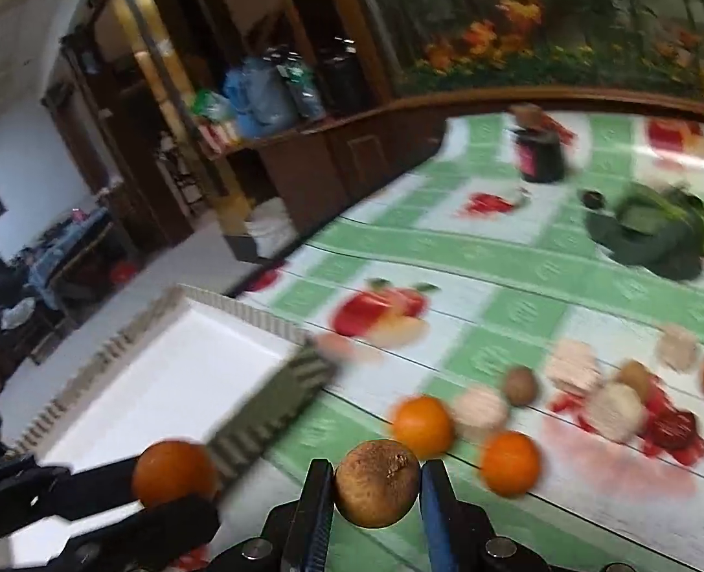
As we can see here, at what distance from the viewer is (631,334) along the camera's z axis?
211 mm

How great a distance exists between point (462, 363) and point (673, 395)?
13.6 cm

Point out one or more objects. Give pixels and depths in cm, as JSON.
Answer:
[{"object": "rough brown round fruit", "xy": [376, 492], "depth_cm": 10.0}]

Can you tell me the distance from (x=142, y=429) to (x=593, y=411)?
0.322 m

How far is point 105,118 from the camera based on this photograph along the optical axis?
9.573ft

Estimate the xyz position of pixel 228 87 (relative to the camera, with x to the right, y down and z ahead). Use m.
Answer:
(-0.545, -0.921, 1.591)

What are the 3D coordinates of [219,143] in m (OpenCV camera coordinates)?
(-0.676, -0.763, 1.909)

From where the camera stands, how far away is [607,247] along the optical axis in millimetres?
289

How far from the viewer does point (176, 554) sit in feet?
0.317

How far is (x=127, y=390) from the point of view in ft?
1.079

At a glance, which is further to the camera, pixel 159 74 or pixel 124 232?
pixel 124 232

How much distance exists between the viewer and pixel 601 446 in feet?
0.531

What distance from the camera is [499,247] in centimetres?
33.8

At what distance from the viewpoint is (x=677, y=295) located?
222 millimetres

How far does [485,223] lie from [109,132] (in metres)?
3.757

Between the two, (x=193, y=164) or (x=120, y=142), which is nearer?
(x=193, y=164)

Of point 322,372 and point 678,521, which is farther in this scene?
point 322,372

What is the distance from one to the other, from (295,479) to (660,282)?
294 mm
